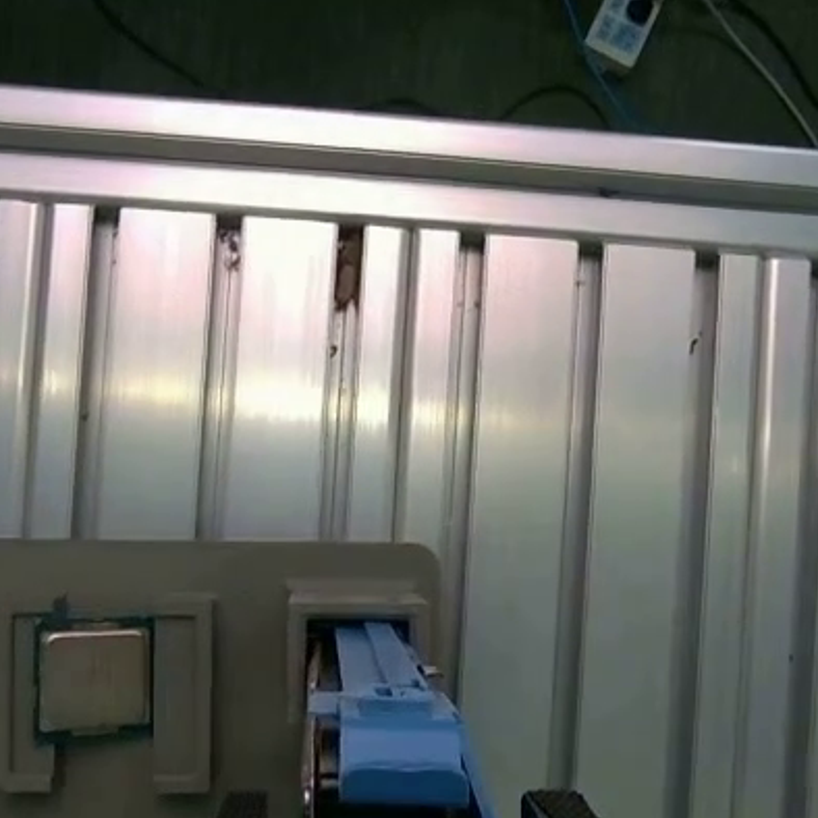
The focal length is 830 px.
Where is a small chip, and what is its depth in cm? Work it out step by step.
Position in the image: (92, 665)
Opposite edges: (38, 680), (148, 680)
Apparent size = 148 - 38 = 110 px
Physical size ≈ 3.2 cm
Depth = focal length * physical size / apparent size = 830 * 3.2 / 110 = 24.1 cm
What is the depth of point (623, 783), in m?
0.272
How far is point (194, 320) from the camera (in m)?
0.270
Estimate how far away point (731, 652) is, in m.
0.275
